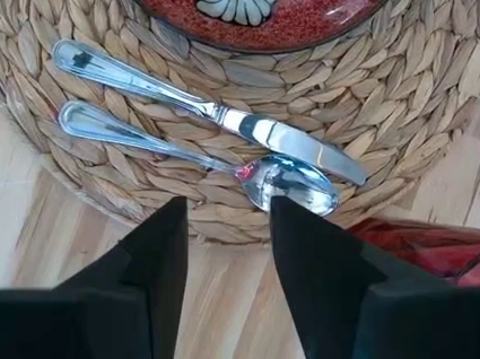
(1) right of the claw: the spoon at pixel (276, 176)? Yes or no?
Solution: Yes.
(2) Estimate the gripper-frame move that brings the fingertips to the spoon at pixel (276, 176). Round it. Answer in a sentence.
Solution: The hand-frame displacement from the fingertips to the spoon at pixel (276, 176) is 4 cm right, 3 cm down and 10 cm forward.
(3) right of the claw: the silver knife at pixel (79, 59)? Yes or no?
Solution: No.
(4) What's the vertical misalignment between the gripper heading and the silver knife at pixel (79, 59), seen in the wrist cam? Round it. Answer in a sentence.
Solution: In the tool frame, the up-or-down offset from the tool line to the silver knife at pixel (79, 59) is 3 cm up.
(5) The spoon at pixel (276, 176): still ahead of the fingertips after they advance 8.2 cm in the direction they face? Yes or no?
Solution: Yes.
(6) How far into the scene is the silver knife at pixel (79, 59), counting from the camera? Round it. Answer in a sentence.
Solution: Seen from the camera, the silver knife at pixel (79, 59) lies at a depth of 23 cm.
